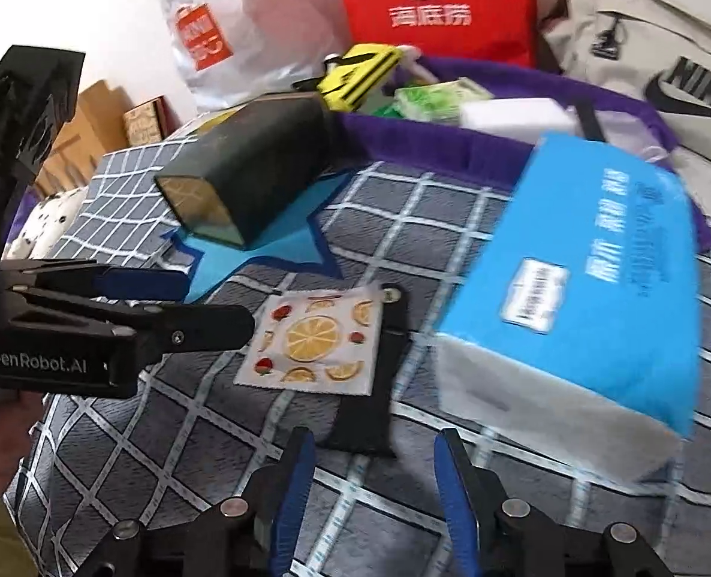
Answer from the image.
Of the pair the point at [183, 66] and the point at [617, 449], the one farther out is the point at [183, 66].
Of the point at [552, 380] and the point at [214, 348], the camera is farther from the point at [214, 348].
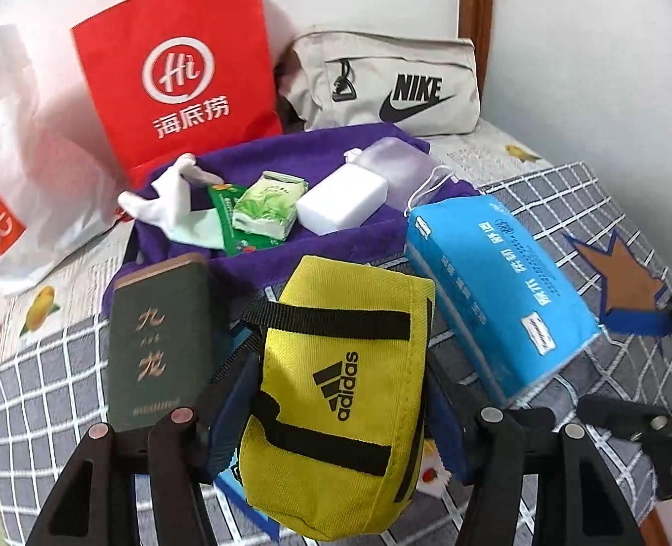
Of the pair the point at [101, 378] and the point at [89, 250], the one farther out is the point at [89, 250].
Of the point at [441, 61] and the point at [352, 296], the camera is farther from the point at [441, 61].
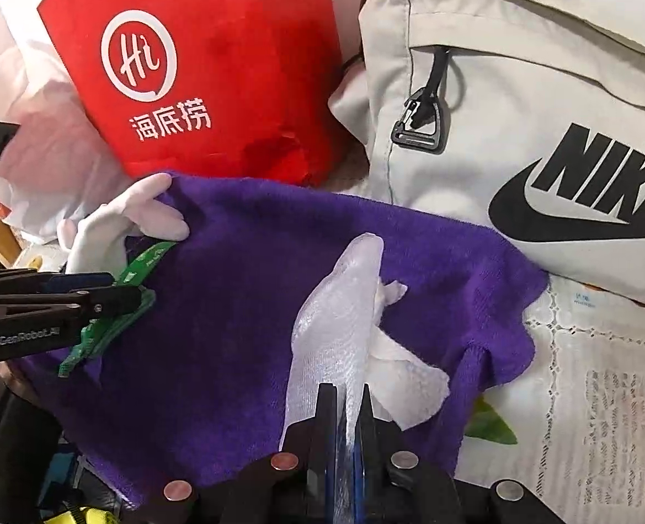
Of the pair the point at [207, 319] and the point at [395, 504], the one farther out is the point at [207, 319].
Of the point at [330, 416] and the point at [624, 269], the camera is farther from the point at [624, 269].
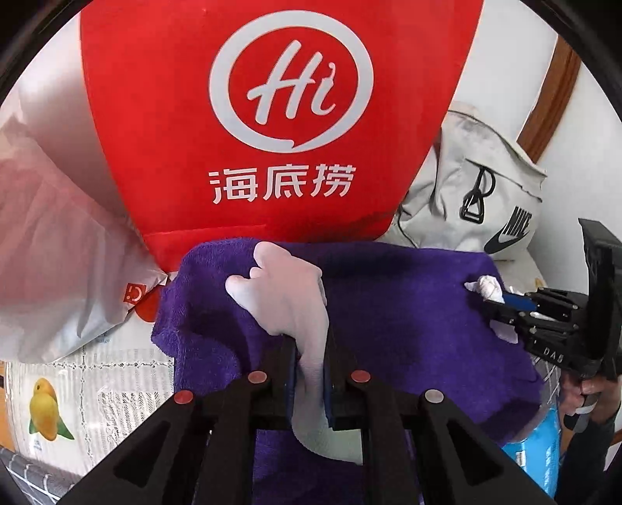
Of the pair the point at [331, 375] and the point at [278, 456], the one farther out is the point at [278, 456].
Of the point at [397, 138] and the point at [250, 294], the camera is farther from the point at [397, 138].
